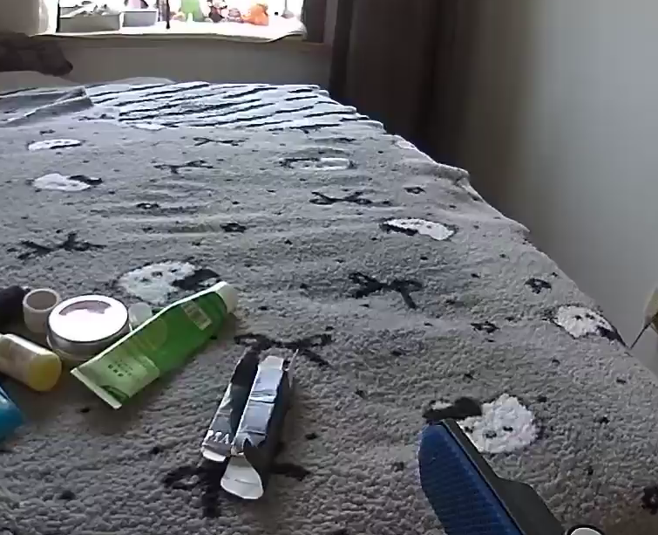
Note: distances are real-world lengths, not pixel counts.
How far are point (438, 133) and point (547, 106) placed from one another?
533 mm

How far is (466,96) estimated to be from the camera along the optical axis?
6.268ft

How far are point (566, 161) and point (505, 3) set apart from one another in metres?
0.59

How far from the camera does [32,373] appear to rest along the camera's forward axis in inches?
13.08

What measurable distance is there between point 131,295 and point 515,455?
0.35 meters

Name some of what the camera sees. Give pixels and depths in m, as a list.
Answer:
- torn black carton [254, 405]: 0.336 m

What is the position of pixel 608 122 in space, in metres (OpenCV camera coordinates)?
(0.800, -0.390, 1.316)

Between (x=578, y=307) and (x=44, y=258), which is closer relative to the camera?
(x=44, y=258)

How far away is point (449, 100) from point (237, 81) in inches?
31.02

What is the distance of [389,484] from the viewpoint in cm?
31.9

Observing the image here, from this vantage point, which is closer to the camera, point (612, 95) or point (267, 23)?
point (612, 95)

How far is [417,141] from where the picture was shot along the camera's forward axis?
6.370 ft

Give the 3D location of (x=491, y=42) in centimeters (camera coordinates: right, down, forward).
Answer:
(61.1, -77.5, 172.8)

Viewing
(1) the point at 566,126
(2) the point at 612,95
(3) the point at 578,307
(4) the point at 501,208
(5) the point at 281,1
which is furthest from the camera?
(5) the point at 281,1

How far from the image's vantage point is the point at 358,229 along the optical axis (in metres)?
0.65

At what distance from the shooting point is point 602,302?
137.8cm

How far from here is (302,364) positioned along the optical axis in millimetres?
418

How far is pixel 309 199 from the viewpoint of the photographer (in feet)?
2.38
